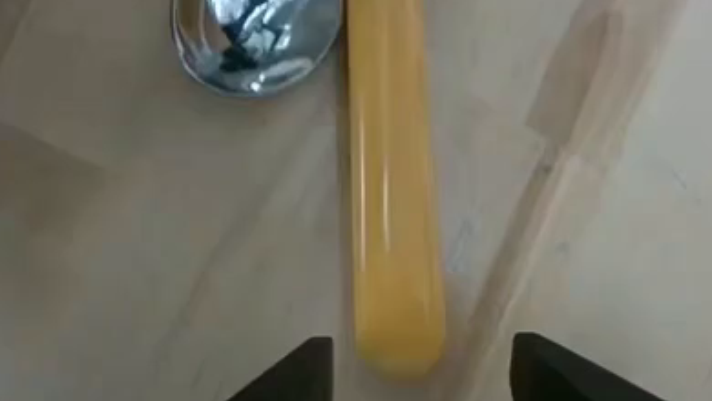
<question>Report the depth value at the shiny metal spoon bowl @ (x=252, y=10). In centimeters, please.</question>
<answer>11.1 centimeters</answer>
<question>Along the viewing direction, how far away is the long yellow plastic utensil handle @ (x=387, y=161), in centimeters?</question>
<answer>11.5 centimeters</answer>
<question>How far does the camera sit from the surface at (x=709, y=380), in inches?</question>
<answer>5.3 inches</answer>
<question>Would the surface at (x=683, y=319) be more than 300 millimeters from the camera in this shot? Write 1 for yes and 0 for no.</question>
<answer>0</answer>
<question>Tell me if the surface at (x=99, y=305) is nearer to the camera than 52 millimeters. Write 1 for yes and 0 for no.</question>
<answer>0</answer>
